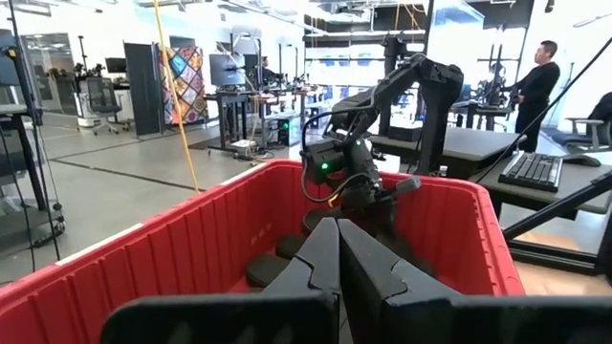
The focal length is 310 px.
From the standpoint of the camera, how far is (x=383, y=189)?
1.887 ft

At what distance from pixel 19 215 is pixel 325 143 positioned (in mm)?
2916

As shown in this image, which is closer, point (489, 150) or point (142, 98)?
point (489, 150)

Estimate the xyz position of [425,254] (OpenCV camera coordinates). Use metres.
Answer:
(0.223, 0.152, 0.590)

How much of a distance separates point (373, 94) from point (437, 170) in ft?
0.925

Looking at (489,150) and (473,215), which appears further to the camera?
(489,150)

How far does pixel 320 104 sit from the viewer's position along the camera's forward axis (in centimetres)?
521.9

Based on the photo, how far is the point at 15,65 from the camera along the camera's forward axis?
178.2 cm

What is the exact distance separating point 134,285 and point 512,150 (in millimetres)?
1375

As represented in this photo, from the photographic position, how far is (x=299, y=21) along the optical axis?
5206 millimetres

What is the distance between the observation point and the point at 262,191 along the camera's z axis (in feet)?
1.958

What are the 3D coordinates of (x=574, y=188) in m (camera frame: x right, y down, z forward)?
(0.795, 0.041, 0.915)

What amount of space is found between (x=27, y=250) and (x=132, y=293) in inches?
102.58

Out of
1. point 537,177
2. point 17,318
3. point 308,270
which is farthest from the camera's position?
point 537,177

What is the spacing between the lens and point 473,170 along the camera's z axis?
103.8 centimetres

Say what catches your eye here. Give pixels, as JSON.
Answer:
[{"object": "person", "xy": [535, 81]}]

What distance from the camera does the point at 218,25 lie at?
215.04 inches

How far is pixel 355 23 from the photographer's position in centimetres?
509.9
